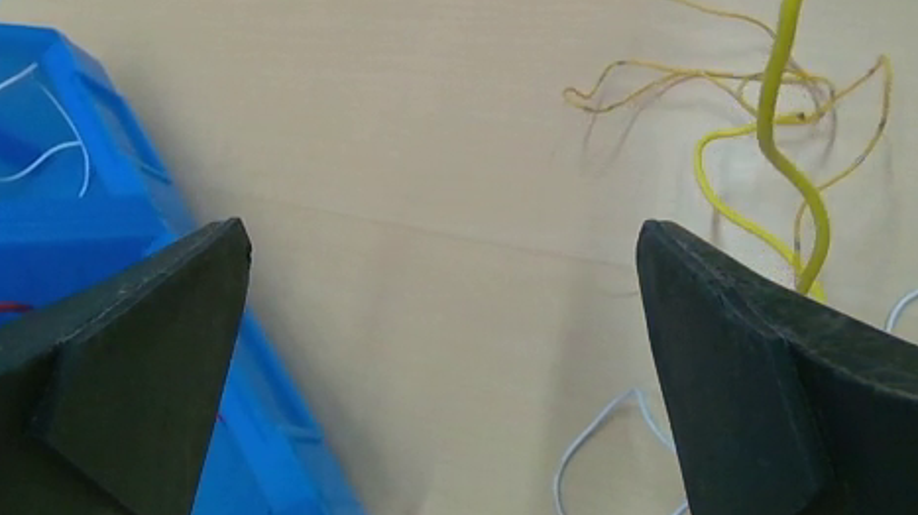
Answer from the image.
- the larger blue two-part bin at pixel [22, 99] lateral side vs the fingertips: left
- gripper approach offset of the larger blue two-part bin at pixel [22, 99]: 19 cm
